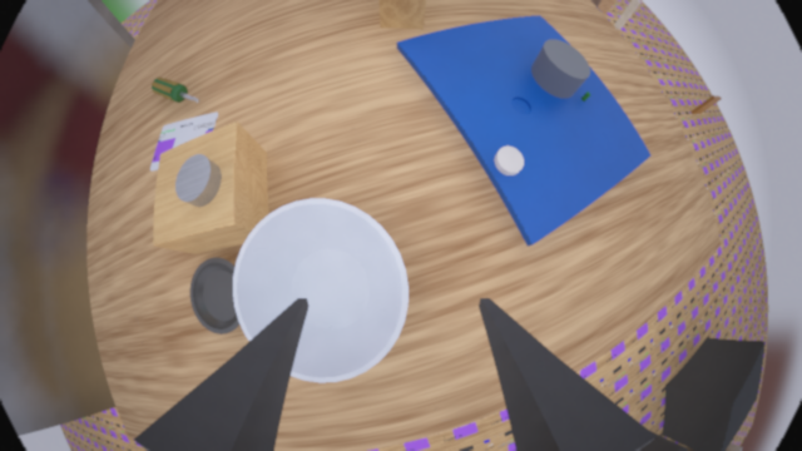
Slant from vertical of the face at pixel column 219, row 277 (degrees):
89 deg
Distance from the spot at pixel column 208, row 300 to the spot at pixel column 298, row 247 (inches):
3.7 inches
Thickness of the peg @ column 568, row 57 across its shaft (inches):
1.9 inches
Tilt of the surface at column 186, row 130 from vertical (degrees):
90 deg
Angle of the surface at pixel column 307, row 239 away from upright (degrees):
43 deg
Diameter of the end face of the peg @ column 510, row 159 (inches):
0.8 inches
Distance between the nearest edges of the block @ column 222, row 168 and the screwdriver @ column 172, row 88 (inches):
3.1 inches
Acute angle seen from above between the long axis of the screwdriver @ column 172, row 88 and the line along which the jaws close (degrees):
27 deg
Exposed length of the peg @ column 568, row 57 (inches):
1.2 inches
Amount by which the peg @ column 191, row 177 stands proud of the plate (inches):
0.5 inches
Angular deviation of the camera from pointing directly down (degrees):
11 deg
